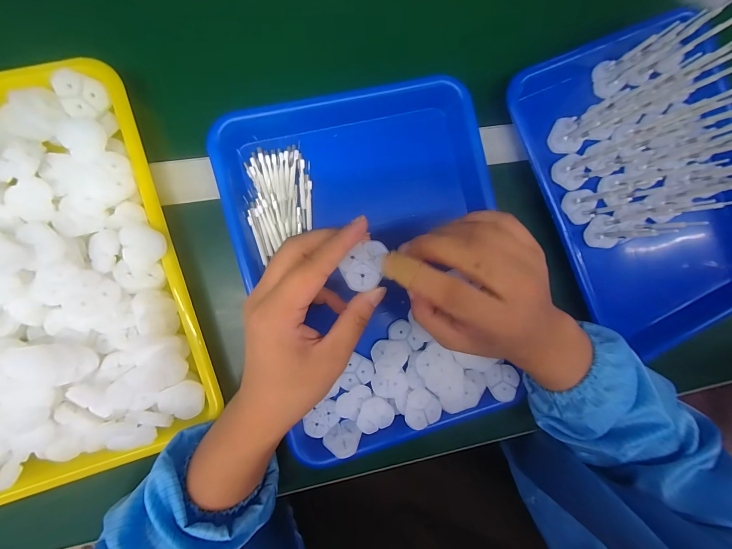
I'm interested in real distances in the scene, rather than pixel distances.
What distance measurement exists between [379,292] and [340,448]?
0.167 metres

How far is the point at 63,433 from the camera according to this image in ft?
0.870

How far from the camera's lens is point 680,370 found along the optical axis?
0.525m

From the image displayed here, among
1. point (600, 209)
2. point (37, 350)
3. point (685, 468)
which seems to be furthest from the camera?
point (600, 209)

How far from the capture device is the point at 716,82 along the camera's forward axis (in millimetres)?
342

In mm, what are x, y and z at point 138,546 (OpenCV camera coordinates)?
(-161, 193, 227)

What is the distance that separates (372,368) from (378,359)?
13 mm

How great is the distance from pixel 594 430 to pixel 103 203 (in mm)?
460

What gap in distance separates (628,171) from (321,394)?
0.401m

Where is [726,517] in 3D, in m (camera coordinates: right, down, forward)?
(0.274, 0.185, 0.243)

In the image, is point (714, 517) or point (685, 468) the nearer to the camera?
point (714, 517)

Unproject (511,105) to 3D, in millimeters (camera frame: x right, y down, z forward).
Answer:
(145, -168, 318)

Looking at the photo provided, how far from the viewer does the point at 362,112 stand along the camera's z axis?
1.093ft

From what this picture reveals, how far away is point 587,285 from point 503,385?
5.35 inches

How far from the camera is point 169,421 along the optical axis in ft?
0.931

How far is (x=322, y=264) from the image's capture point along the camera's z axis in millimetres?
210

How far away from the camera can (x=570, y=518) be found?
24.0 centimetres

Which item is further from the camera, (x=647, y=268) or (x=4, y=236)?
(x=647, y=268)

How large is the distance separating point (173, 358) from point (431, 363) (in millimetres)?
232

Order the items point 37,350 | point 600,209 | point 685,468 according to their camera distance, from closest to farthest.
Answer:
point 37,350
point 685,468
point 600,209

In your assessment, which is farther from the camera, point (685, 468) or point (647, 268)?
point (647, 268)

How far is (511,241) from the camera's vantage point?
0.718 ft

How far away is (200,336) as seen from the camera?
0.284m
